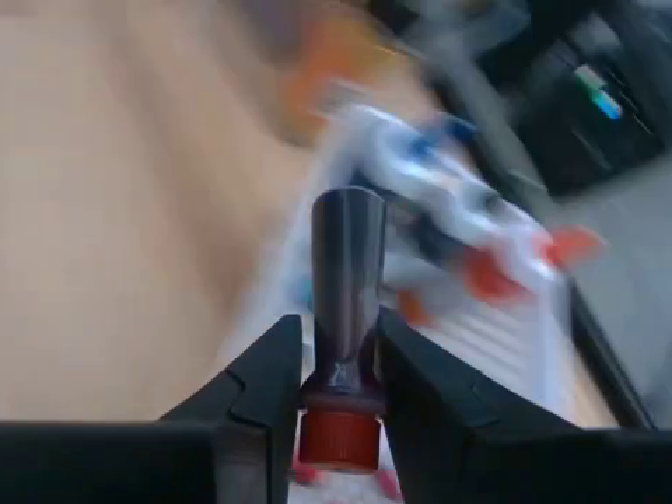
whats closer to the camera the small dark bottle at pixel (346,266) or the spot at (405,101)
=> the small dark bottle at pixel (346,266)
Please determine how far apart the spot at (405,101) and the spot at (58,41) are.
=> 26.2cm
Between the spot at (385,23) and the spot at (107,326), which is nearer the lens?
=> the spot at (107,326)
